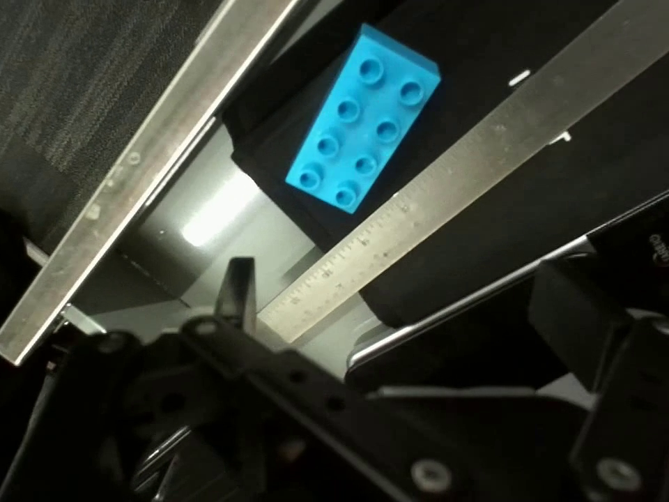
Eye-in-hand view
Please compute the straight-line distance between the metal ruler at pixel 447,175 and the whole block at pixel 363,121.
1.8 inches
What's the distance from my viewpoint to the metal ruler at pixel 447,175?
8.8 inches
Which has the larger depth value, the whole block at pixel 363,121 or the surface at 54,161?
The surface at 54,161
